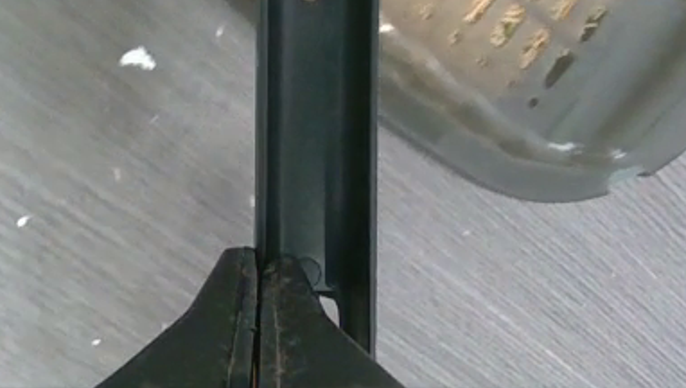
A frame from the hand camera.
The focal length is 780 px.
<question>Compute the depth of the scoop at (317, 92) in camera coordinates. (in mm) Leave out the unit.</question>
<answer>139</answer>
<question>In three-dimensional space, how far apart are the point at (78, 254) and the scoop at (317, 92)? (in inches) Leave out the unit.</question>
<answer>5.6</answer>
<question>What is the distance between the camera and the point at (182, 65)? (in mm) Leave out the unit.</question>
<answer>243</answer>
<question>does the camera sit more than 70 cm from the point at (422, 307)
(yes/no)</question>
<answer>No.</answer>
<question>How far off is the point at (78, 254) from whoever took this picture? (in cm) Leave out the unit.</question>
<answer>24.8</answer>
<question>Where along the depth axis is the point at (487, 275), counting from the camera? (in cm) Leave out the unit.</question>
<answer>30.9</answer>
